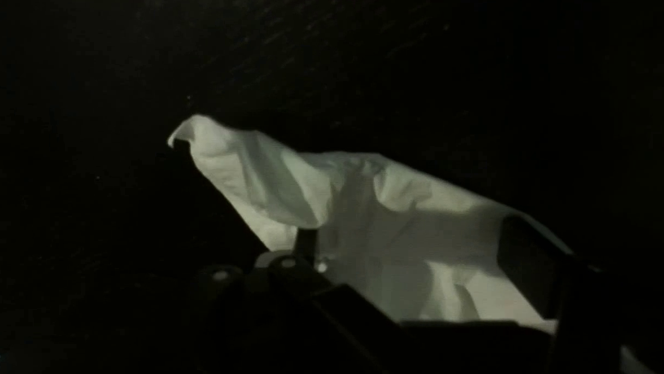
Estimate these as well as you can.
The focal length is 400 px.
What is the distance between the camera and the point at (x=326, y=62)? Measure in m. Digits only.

0.14

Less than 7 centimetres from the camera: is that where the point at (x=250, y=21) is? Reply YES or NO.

NO

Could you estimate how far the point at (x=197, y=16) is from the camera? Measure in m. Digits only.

0.14

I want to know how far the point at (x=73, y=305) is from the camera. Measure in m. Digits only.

0.28

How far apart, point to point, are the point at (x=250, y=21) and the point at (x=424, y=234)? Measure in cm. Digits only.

10

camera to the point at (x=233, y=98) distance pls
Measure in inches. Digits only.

6

